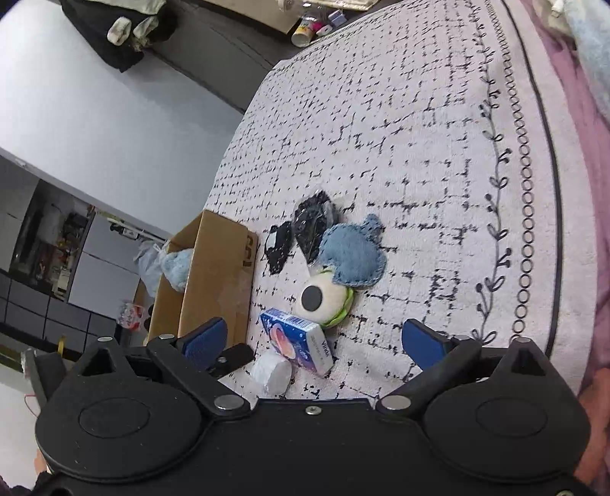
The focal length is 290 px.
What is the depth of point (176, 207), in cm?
143.9
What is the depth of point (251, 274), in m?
0.393
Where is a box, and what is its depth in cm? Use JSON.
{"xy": [297, 338], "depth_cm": 23.6}
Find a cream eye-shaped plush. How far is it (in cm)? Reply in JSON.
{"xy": [325, 302], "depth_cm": 24.9}
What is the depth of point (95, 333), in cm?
227.8
